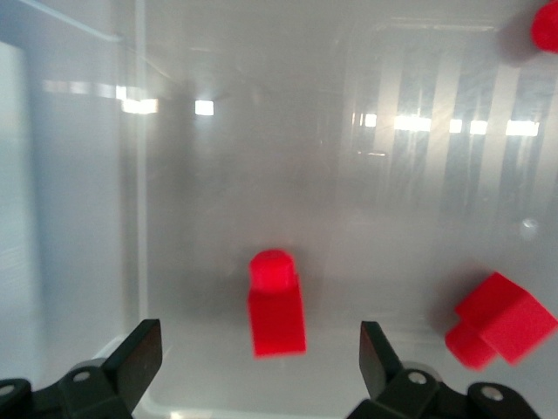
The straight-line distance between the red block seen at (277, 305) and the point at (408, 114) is 13.1 cm.
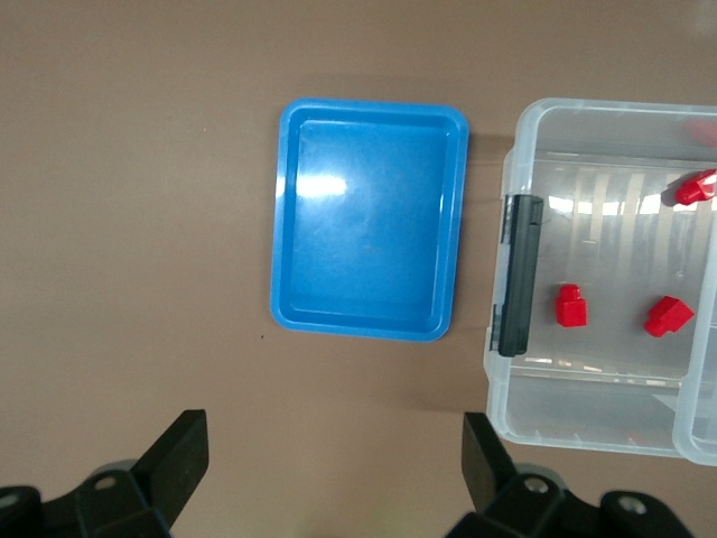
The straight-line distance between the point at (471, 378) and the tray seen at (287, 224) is 36.0 cm.
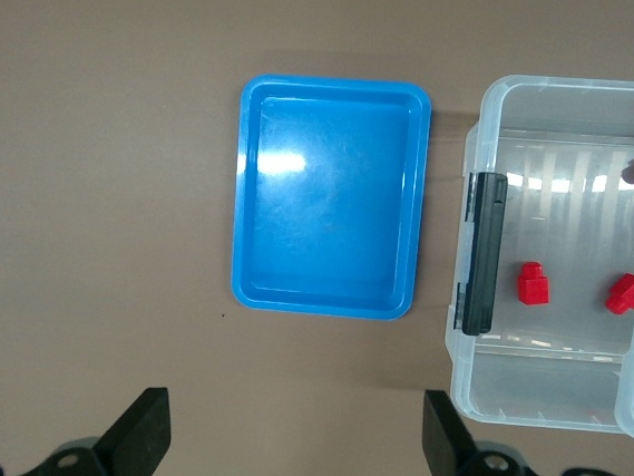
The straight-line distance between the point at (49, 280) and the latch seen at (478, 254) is 63.4 cm.
